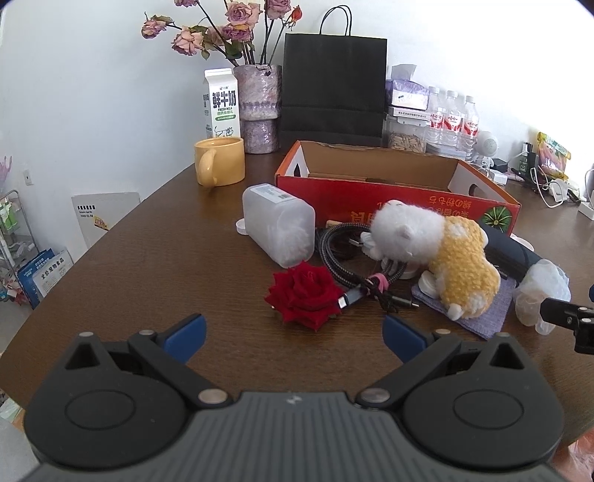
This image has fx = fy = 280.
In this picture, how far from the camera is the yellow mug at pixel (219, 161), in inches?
Looks like 18.2 inches.
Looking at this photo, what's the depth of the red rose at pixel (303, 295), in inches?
Approximately 8.2 inches.
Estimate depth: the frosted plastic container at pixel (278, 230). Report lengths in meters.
It's roughly 0.260 meters from the lens.
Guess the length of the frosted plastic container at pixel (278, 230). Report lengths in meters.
Looks like 0.101 meters.
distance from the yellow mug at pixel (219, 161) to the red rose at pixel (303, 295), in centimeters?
The distance is about 34.5 centimeters.
